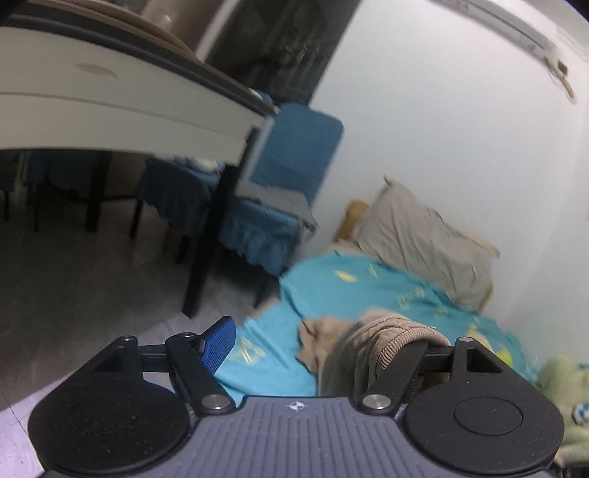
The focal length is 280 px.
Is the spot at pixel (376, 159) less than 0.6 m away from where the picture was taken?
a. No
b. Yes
a
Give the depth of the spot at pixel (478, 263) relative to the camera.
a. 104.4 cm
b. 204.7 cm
a
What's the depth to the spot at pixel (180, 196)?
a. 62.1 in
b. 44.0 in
b
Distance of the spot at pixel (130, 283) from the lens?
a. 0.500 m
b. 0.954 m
b
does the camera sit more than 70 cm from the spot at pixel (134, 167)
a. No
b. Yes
b
